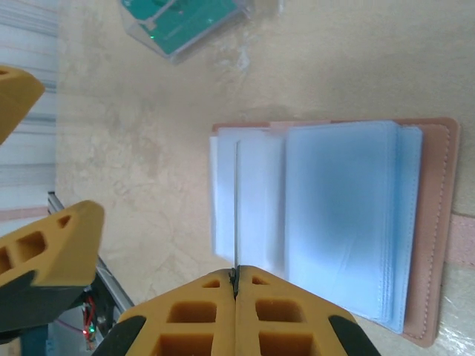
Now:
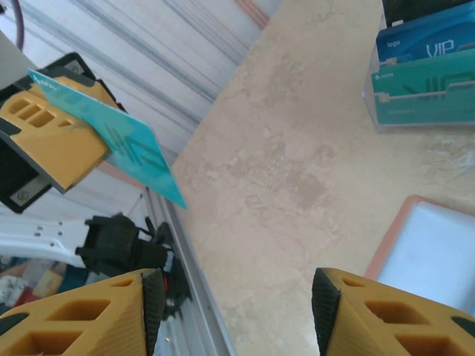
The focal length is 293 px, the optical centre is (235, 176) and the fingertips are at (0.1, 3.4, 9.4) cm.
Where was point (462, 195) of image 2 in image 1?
[251, 103]
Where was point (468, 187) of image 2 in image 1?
[253, 91]
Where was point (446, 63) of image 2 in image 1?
out of view
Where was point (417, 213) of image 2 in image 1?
[217, 144]
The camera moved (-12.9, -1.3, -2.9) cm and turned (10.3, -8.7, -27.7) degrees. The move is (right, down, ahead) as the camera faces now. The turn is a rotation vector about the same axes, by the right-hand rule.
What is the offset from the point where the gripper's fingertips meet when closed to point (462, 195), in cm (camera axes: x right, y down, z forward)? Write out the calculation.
In image 1: (251, 103)
Lens distortion: small
With the camera's turn undone = (251, 103) rotated by (-10.3, 8.7, 27.7) degrees = (314, 180)
Shift in x = 314 − 462 = -148 px
Pixels from centre = 314 − 235 = 79 px
Depth = (focal length × move right − pixels from centre × move ahead) ÷ shift = (293 × (-12.9) − 79 × (-2.9)) ÷ (-148) = (-3779.7 − (-229.1)) ÷ (-148) = -3550.6 ÷ (-148) = 24.0 cm
Right of the camera = (x − centre x) × depth ÷ focal length = (462 − 235) × 24.0 ÷ 293 = 18.6 cm
Down from the camera = (y − centre y) × depth ÷ focal length = (195 − 176) × 24.0 ÷ 293 = 1.6 cm
Offset = (right, down, depth) − fingertips = (18.6, 1.6, 24.0) − (0.1, 3.4, 9.4) = (18.5, -1.8, 14.6) cm
Between the fingers? no
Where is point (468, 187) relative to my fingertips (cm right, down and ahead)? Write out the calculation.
In image 1: (253, 91)
Lens distortion: small
With the camera's turn undone = (253, 91) rotated by (-10.3, 8.7, 27.7) degrees = (321, 171)
Shift in x = 321 − 468 = -147 px
Pixels from centre = 321 − 235 = 86 px
Depth = (focal length × move right − pixels from centre × move ahead) ÷ shift = (293 × (-12.9) − 86 × (-2.9)) ÷ (-147) = (-3779.7 − (-249.4)) ÷ (-147) = -3530.3 ÷ (-147) = 24.0 cm
Right of the camera ≈ 19.3 cm
Down from the camera ≈ 0.9 cm
Offset = (right, down, depth) − fingertips = (19.3, 0.9, 24.0) − (0.1, 3.4, 9.4) = (19.2, -2.5, 14.6) cm
Between the fingers? no
